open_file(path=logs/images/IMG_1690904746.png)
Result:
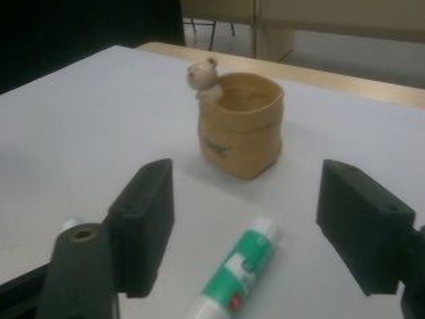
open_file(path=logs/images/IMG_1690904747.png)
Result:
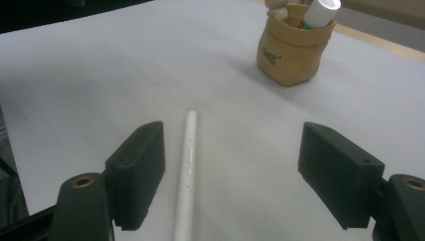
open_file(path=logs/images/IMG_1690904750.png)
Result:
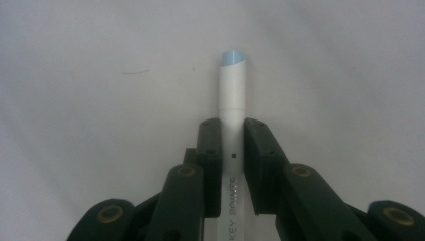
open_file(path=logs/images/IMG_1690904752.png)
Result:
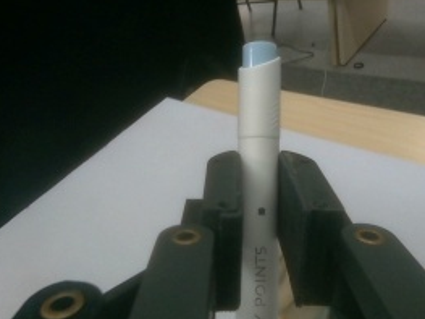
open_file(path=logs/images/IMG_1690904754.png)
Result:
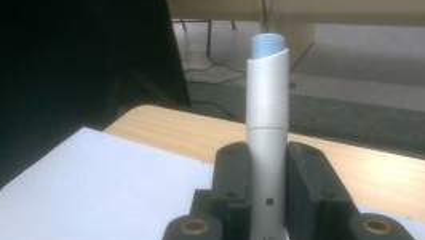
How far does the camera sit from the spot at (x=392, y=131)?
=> 133.6 centimetres.
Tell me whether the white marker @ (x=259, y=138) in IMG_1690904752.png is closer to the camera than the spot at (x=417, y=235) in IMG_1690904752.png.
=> yep
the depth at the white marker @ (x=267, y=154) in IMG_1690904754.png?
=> Maybe 8.6 centimetres.
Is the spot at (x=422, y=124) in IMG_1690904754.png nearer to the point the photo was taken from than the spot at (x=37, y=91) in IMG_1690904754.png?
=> nope
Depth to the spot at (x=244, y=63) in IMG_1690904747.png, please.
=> About 32.3 centimetres from the camera.
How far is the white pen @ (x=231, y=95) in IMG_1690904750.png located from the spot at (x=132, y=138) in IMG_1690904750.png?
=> Around 5.9 centimetres.
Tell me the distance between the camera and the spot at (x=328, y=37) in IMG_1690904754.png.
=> I'd estimate 213.9 centimetres.
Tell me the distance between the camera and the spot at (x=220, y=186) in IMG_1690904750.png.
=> The camera is 7.2 centimetres from the spot at (x=220, y=186) in IMG_1690904750.png.
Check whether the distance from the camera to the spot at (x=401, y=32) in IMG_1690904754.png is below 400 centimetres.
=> yep
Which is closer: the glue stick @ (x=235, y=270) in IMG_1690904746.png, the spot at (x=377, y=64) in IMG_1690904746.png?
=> The glue stick @ (x=235, y=270) in IMG_1690904746.png is nearer the lens.
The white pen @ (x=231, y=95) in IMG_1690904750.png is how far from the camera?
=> Looks like 8.6 centimetres.
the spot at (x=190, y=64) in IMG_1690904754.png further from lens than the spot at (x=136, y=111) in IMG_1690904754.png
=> yep
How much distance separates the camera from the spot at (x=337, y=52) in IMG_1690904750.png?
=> Its depth is about 11.2 centimetres.
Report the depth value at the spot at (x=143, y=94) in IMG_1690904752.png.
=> 120.9 centimetres or so.
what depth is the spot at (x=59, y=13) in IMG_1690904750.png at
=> Close to 11.6 centimetres.
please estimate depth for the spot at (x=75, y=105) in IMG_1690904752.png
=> 102.9 centimetres, roughly.
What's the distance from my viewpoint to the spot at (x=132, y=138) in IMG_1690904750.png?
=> Close to 11.2 centimetres.
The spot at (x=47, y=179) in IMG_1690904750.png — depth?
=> Depth: 11.3 centimetres.
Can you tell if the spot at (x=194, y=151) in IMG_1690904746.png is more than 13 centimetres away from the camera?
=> yep
